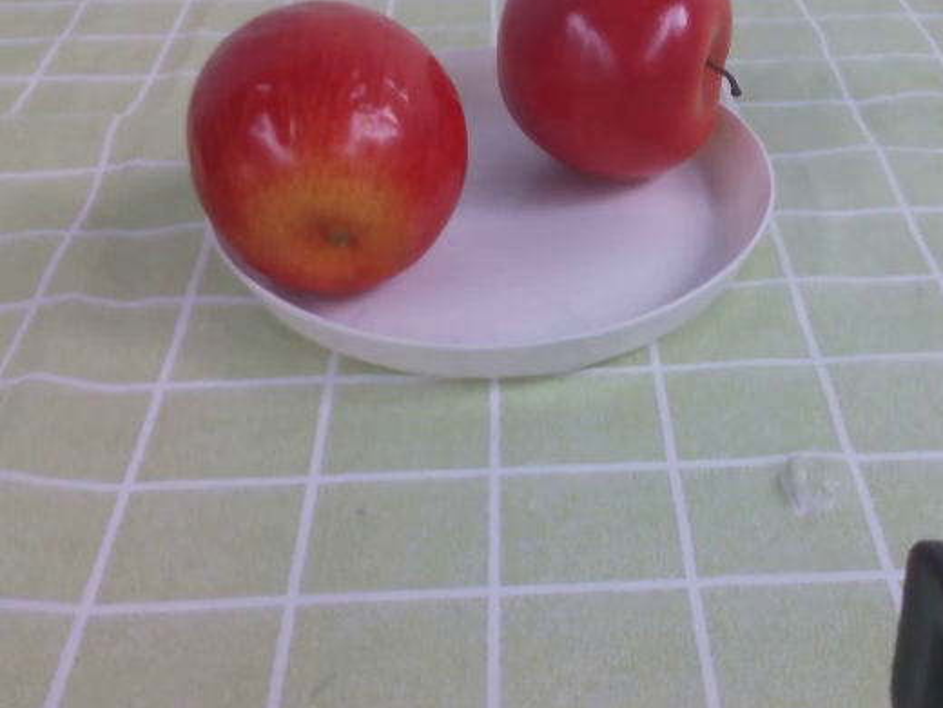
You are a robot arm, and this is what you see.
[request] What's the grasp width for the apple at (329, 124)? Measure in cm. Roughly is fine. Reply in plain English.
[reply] Close to 8 centimeters.
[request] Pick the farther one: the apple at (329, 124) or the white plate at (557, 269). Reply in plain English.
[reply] Farther: the white plate
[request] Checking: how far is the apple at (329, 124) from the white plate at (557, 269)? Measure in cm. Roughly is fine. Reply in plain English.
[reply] Around 9 centimeters, point to point.
